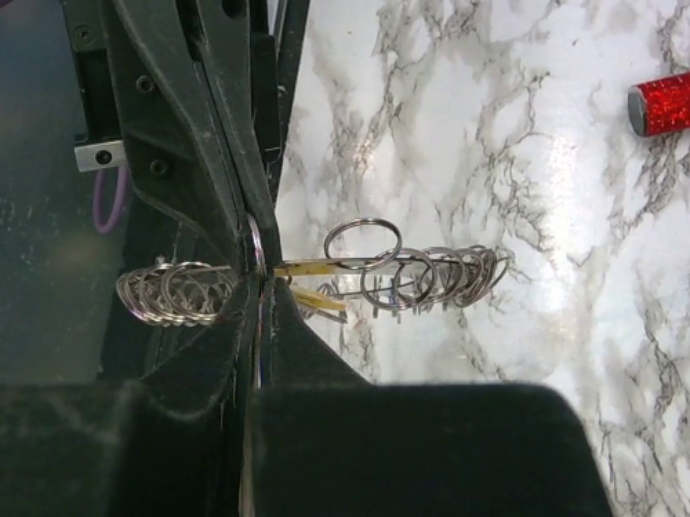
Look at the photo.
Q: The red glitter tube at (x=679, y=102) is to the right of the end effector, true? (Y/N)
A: Y
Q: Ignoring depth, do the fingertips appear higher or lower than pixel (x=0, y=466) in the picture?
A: higher
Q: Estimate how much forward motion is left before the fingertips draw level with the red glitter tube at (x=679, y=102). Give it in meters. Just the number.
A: 0.214
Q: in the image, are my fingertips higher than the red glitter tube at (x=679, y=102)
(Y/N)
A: N
